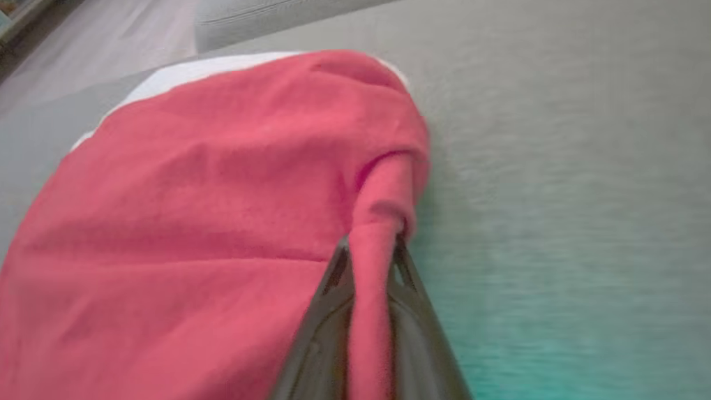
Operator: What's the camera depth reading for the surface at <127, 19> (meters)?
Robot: approx. 1.664 m
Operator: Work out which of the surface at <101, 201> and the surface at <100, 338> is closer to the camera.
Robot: the surface at <100, 338>
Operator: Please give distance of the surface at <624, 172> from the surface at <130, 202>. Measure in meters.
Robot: approx. 0.180 m
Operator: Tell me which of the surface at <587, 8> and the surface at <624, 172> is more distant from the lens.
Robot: the surface at <587, 8>
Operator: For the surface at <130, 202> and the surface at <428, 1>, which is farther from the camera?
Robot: the surface at <428, 1>
